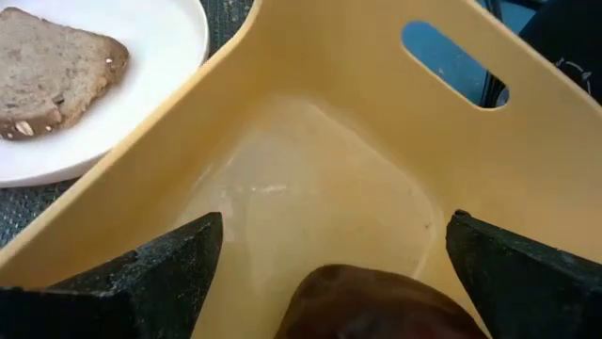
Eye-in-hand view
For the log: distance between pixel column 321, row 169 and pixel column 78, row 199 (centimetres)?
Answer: About 10.9 centimeters.
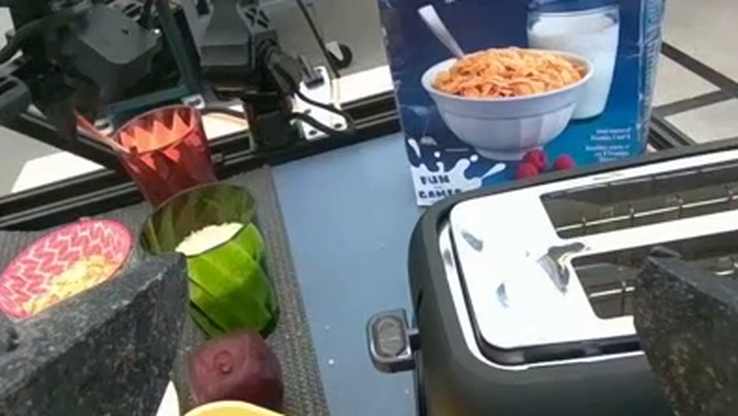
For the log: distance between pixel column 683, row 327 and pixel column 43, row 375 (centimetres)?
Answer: About 8.7 centimeters.
